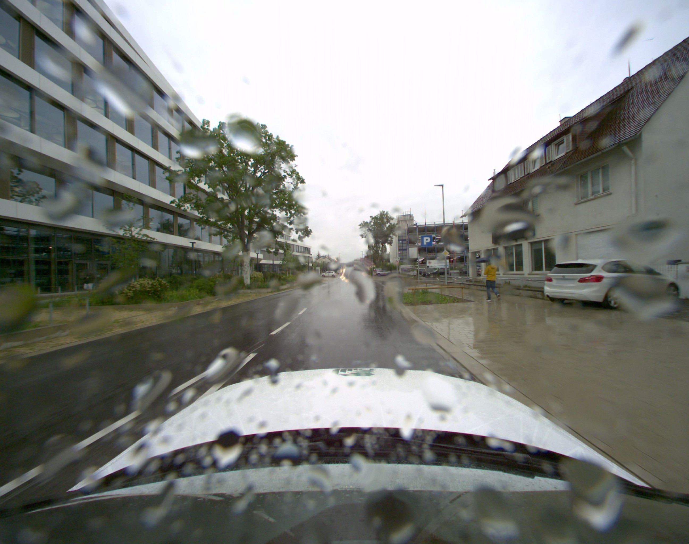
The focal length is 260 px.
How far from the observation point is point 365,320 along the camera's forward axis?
8.07 m

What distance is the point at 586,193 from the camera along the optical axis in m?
13.1

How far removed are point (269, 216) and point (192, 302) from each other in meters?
11.6

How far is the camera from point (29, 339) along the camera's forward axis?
18.7 ft

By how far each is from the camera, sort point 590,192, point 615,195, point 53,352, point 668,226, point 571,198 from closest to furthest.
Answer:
point 53,352
point 668,226
point 615,195
point 590,192
point 571,198

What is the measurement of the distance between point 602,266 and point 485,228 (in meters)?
14.9

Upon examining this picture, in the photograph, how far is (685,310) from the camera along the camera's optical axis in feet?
23.5

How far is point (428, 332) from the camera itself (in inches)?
248

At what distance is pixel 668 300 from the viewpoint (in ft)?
27.9

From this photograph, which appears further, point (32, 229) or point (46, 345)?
point (32, 229)

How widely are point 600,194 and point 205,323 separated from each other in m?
21.0

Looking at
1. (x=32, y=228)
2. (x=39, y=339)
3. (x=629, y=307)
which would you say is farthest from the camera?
(x=32, y=228)

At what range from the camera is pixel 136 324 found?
25.5 ft

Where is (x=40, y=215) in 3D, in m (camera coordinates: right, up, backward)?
(-21.80, 3.87, -18.19)

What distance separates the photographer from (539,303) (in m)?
10.7

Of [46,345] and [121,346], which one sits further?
[121,346]

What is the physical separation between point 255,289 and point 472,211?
19.3 metres

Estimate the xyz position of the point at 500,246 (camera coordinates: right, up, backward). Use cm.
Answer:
(1162, 182, -1988)

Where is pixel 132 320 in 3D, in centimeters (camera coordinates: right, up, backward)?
(-722, -164, -860)

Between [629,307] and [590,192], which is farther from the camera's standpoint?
[590,192]

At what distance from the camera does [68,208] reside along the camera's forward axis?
2047 centimetres

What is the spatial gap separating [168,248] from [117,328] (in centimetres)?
3033

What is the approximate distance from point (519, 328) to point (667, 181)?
10.8 meters
